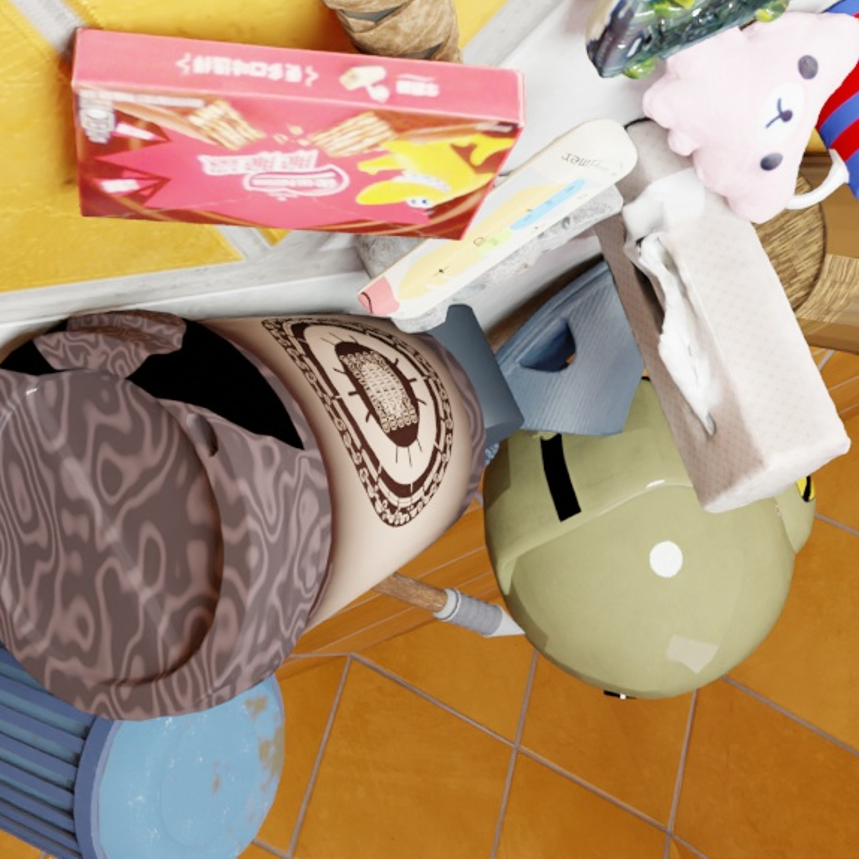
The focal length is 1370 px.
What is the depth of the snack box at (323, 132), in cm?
43.6
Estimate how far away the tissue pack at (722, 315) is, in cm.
65.7
